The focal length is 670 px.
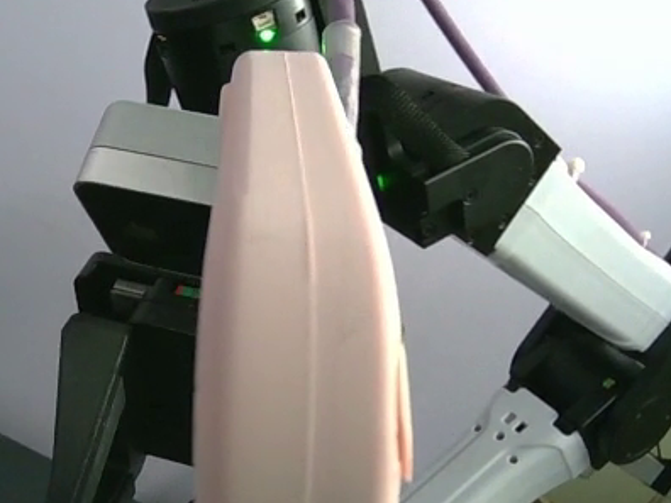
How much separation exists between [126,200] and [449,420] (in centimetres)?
66.7

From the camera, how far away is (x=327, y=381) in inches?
2.02

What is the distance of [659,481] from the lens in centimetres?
74.2

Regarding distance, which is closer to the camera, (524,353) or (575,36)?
(524,353)

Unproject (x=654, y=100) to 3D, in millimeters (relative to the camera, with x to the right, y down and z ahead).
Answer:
(314, -147, 705)

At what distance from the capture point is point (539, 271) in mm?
349

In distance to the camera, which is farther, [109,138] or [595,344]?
[595,344]

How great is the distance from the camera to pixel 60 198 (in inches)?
26.00

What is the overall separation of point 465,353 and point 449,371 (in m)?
0.027

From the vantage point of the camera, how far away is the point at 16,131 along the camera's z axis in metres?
0.643

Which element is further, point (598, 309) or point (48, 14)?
point (48, 14)

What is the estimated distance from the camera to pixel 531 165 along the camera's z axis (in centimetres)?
28.1

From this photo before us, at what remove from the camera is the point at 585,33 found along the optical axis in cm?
68.3

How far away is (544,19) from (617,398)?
0.402 metres

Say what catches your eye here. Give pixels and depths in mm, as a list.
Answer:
- pink phone case (299, 403): 50 mm

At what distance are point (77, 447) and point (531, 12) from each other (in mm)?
633

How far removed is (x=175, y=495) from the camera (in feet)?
2.376

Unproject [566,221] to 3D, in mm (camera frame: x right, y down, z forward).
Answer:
(113, -14, 343)
